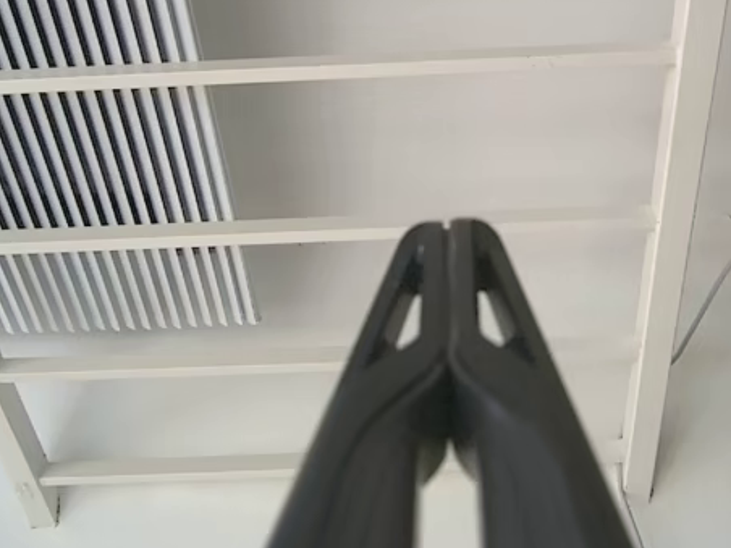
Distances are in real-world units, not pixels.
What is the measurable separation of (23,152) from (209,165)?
0.211 metres

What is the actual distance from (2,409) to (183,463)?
0.239 m

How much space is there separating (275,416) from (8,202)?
44.2cm

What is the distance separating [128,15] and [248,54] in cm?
21.2

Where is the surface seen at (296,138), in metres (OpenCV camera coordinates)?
(-0.089, -0.183, 1.059)

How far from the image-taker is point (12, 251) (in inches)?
37.26

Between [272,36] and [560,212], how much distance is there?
427 millimetres

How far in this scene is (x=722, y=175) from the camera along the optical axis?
3.332 ft

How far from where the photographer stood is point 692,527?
107.1 cm

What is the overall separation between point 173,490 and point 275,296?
12.02 inches

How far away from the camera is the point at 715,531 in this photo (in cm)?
106.9

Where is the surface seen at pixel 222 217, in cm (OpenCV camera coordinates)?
(-16.8, -7.0, 96.4)

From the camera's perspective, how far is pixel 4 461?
3.634ft

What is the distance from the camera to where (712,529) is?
1069 mm

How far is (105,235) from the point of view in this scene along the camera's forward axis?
93.8 centimetres

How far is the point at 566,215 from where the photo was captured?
823mm

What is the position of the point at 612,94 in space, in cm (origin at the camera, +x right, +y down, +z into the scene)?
(32.1, -23.1, 97.9)

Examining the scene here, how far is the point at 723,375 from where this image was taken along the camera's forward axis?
42.93 inches
